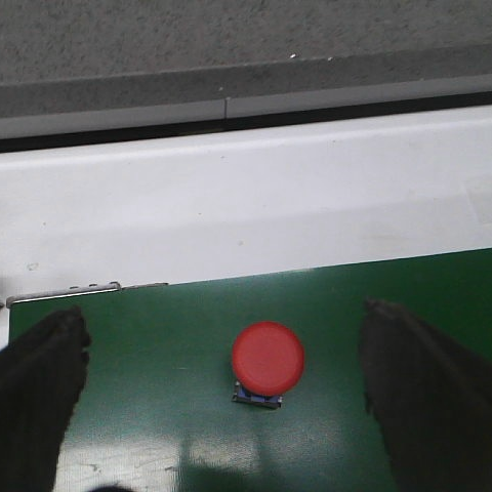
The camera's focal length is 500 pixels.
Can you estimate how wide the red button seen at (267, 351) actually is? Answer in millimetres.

It's about 40 millimetres across.

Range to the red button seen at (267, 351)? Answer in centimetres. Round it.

Close to 28 centimetres.

